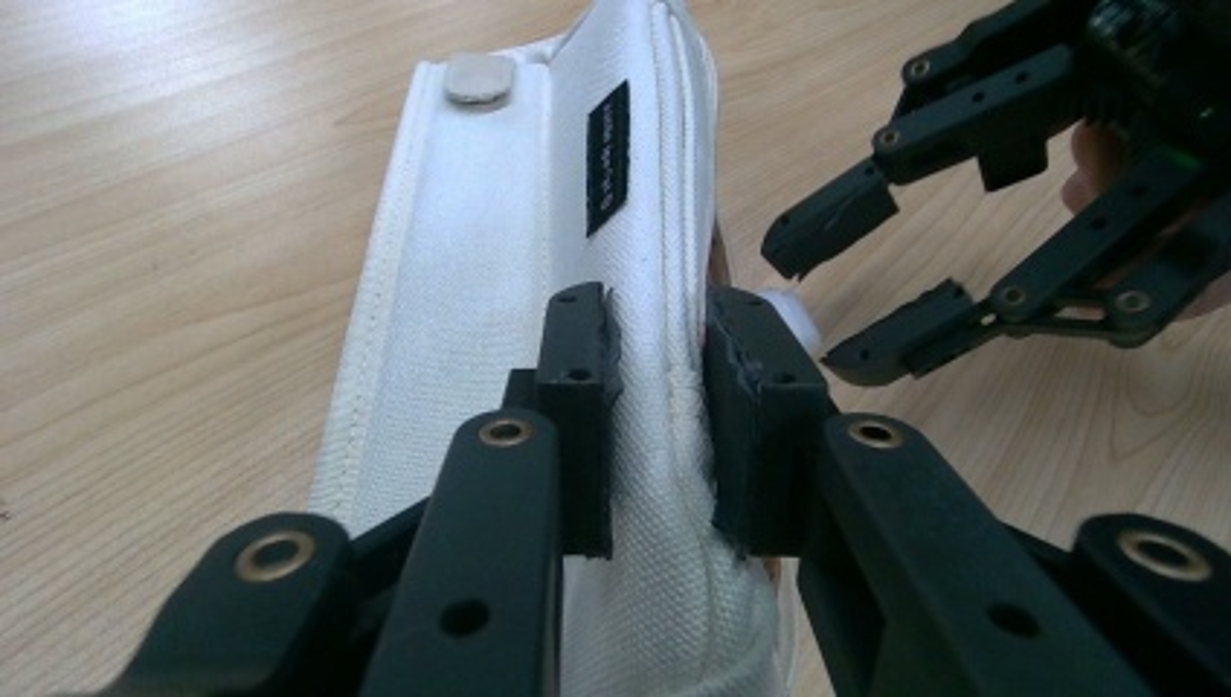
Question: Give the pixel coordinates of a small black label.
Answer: (608, 158)

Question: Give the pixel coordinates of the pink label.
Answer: Not found.

